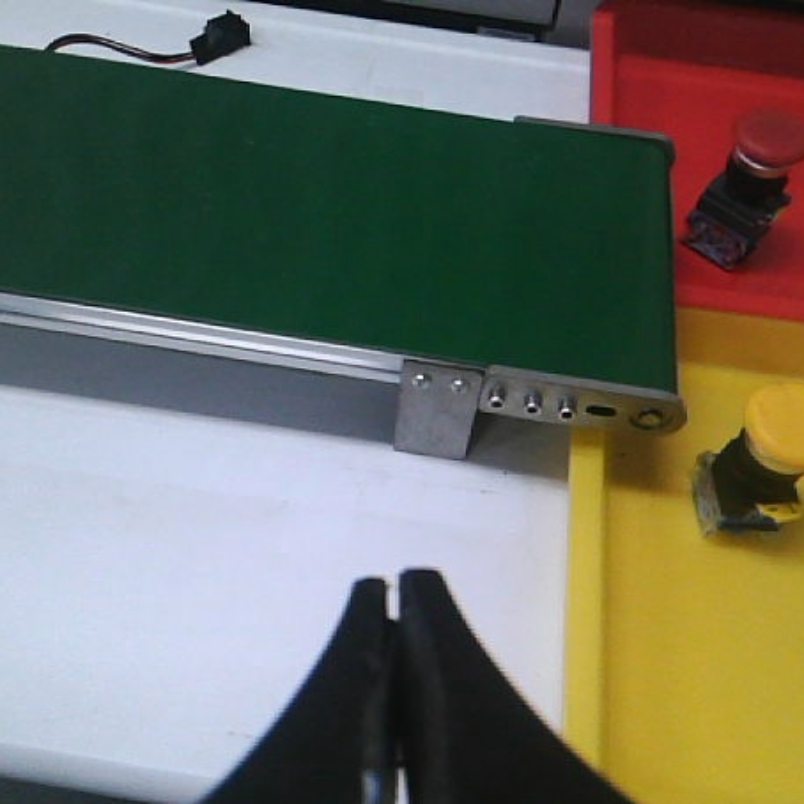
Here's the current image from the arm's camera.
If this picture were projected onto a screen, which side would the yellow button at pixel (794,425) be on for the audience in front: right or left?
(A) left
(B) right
B

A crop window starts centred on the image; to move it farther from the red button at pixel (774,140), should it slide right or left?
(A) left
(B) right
A

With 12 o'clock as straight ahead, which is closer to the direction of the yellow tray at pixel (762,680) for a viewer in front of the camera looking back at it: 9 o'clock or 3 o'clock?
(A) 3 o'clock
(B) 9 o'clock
B

